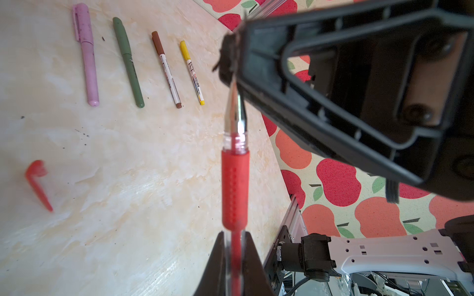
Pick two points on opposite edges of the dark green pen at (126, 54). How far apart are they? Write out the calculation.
Real size ≈ 14.0 cm
Opposite edges: (116, 17), (142, 107)
Apparent size = √((142 - 116)² + (107 - 17)²) = 94 px
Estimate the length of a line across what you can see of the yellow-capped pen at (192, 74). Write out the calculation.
Real size ≈ 14.4 cm
Opposite edges: (181, 41), (203, 104)
Apparent size = √((203 - 181)² + (104 - 41)²) = 67 px
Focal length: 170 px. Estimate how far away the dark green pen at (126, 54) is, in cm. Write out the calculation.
Depth = focal length × real size / apparent size = 170 × 14.0 / 94 = 25.3 cm
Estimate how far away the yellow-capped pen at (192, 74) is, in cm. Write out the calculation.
Depth = focal length × real size / apparent size = 170 × 14.4 / 67 = 36.5 cm
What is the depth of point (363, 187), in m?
0.61
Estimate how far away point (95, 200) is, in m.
0.19
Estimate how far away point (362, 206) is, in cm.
62.5
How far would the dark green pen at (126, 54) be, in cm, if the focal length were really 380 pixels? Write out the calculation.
Depth = focal length × real size / apparent size = 380 × 14.0 / 94 = 56.6 cm
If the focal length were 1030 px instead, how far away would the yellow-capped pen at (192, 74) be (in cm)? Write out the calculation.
Depth = focal length × real size / apparent size = 1030 × 14.4 / 67 = 221.4 cm
